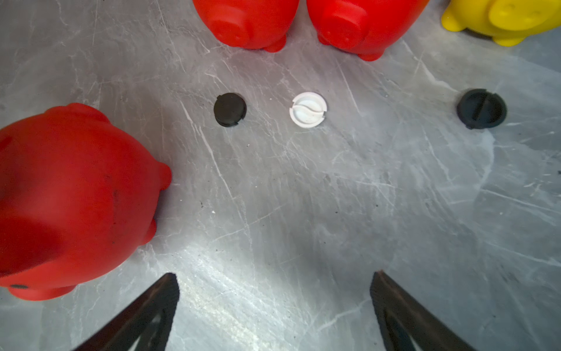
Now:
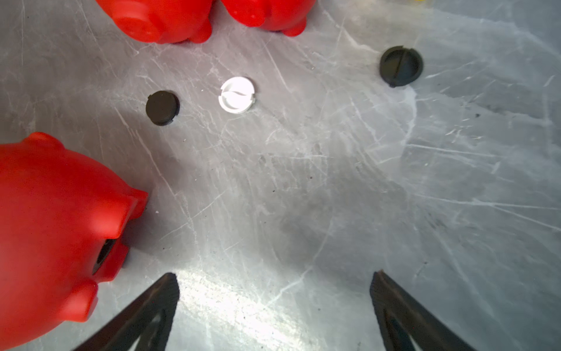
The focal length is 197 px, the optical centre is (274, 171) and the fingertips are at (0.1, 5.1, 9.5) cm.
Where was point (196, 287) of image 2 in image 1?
[247, 295]
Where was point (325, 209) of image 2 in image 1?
[390, 241]
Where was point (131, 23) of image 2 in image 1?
[225, 27]
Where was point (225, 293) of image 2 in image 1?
[277, 307]
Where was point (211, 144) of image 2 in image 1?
[275, 153]
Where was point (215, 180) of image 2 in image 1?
[276, 190]
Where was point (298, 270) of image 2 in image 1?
[356, 298]
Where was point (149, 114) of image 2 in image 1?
[216, 114]
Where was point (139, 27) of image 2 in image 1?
[231, 31]
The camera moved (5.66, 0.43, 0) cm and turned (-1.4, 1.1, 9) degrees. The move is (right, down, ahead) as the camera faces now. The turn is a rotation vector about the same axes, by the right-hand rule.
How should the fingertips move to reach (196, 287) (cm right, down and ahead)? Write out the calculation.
In image 1: (247, 295)
Lens distortion: small
With the camera's turn undone = (247, 295) rotated by (1.4, -1.1, -9) degrees = (263, 292)
Disparity in x = 263 - 196 = 67 px
Pixels from centre = 263 - 274 = -11 px
Depth = (focal length * move right - pixels from centre * move ahead) / disparity = (197 * 5.66 - (-11) * 0) / 67 = (1115.02 - 0) / 67 = 1115.02 / 67 = 16.6 cm
Right of the camera ~ -6.6 cm
Down from the camera ~ 9.0 cm
Offset = (right, down, depth) - fingertips = (-6.6, 9.0, 16.6) - (0.1, 5.1, 9.5) = (-6.7, 3.9, 7.1) cm
If I closed now, would that point be between the fingertips? no
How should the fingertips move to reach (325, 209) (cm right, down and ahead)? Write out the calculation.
In image 1: (390, 241)
Lens distortion: small
With the camera's turn undone = (390, 241) rotated by (1.4, -1.1, -9) degrees = (393, 217)
Disparity in x = 393 - 325 = 68 px
Pixels from centre = 393 - 274 = 119 px
Depth = (focal length * move right - pixels from centre * move ahead) / disparity = (197 * 5.66 - 119 * 0) / 68 = (1115.02 - 0) / 68 = 1115.02 / 68 = 16.4 cm
Right of the camera ~ 4.3 cm
Down from the camera ~ 3.0 cm
Offset = (right, down, depth) - fingertips = (4.3, 3.0, 16.4) - (0.1, 5.1, 9.5) = (4.2, -2.1, 6.9) cm
If I closed now, would that point be between the fingertips? no
